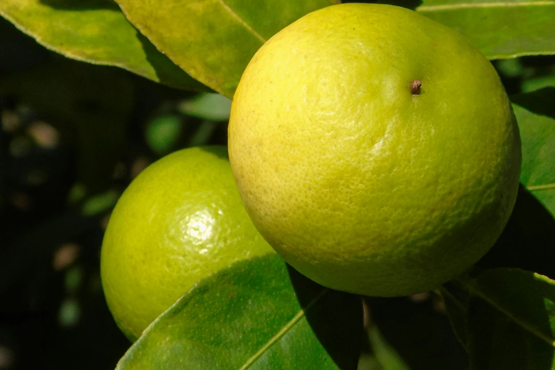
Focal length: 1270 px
How far off is the green citrus fruit seen at x=373, y=148 from whoever took this picture in centimeters?
Answer: roughly 26.4 centimeters
Compute the norm of the vector from the spot at x=272, y=308 to the green citrus fruit seen at x=373, y=148. In centimeters, please.
Answer: roughly 5.9 centimeters
How much extra depth does the spot at x=159, y=246 have over the spot at x=478, y=146 in centimeters?
Answer: roughly 4.7 centimeters
Estimate the camera's range to the smaller green citrus fruit seen at x=174, y=234. In centimeters, please.
Answer: roughly 31.4 centimeters
Give me the range from the camera to the spot at x=84, y=22. In centimeters, please.
Answer: roughly 32.5 centimeters
please estimate depth for the spot at x=272, y=308
In centimeters, please.
Answer: roughly 30.2 centimeters
Let me check the distance from the spot at x=478, y=146 to the smaller green citrus fruit seen at x=174, y=234. In centimeters, please.
Answer: roughly 8.6 centimeters
Determine the distance from the spot at x=84, y=22 to the spot at x=159, y=246. In centimeters, please.
Answer: roughly 6.0 centimeters
